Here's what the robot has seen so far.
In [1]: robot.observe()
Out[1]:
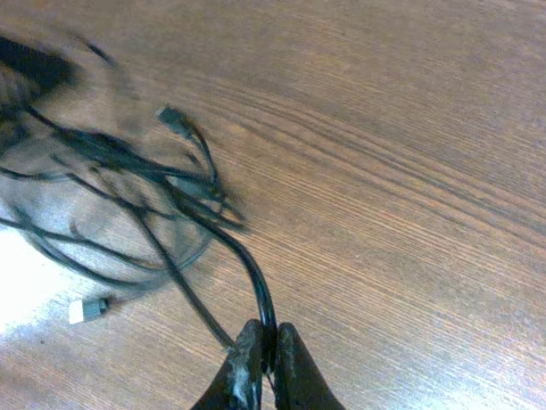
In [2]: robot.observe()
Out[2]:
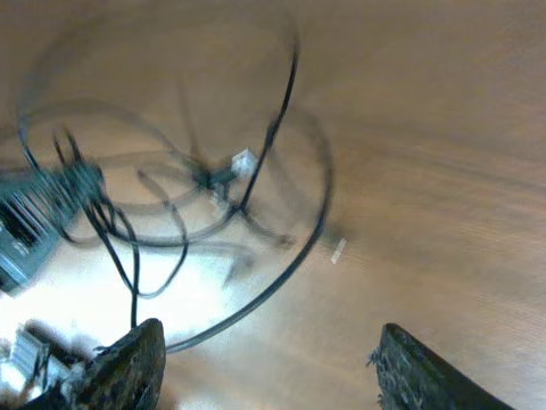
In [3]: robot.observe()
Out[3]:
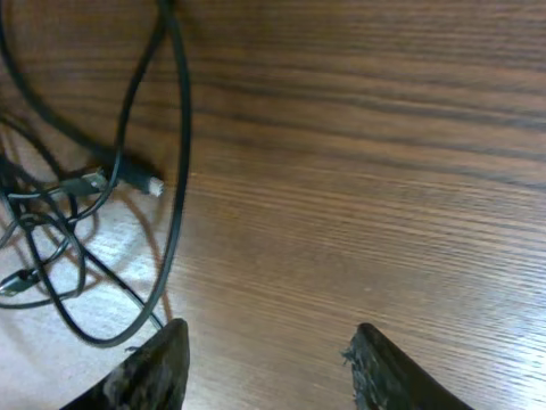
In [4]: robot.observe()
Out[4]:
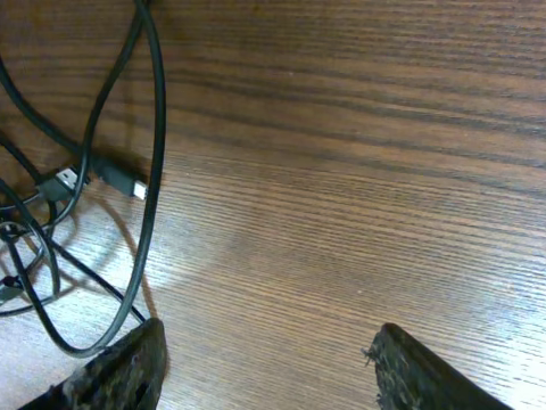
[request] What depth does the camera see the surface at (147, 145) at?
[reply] 6.8 inches
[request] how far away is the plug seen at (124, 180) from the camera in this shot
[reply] 6.9 inches
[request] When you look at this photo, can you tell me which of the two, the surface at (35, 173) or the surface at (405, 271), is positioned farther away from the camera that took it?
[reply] the surface at (35, 173)
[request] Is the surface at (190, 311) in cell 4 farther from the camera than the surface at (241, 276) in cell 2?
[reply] no
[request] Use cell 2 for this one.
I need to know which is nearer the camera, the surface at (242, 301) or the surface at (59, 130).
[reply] the surface at (242, 301)
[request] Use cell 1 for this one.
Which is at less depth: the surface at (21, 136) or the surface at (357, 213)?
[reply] the surface at (357, 213)
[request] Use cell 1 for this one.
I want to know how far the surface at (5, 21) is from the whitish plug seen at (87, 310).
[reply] 11.0 inches
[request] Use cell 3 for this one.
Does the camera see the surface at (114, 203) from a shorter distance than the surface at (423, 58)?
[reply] no
